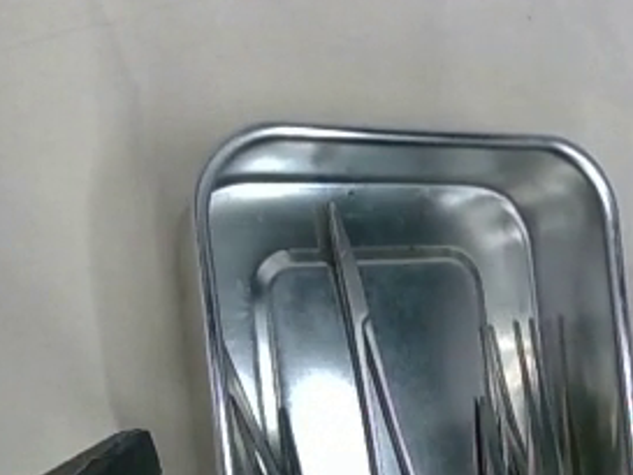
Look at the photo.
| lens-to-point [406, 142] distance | 34.1 cm |
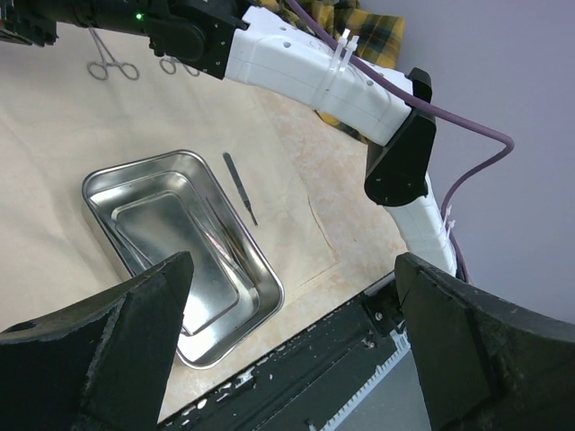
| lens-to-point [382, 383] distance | 54.8 cm |
